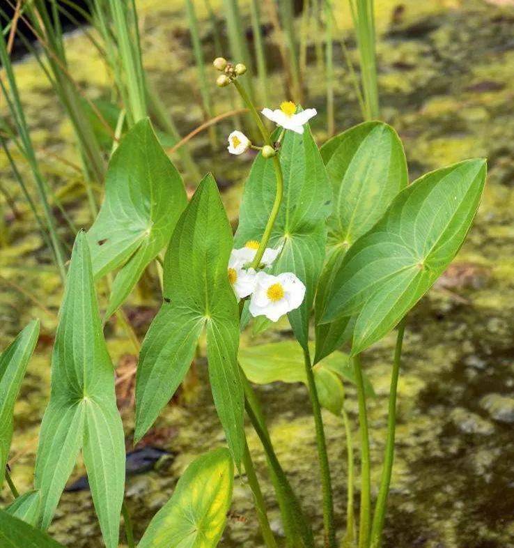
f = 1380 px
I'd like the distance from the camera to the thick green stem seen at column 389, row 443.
~1.044 meters
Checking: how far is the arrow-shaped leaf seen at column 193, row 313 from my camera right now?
~0.944 meters
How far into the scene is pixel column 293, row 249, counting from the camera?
~0.967 meters
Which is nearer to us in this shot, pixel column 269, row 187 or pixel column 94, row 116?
Pixel column 269, row 187
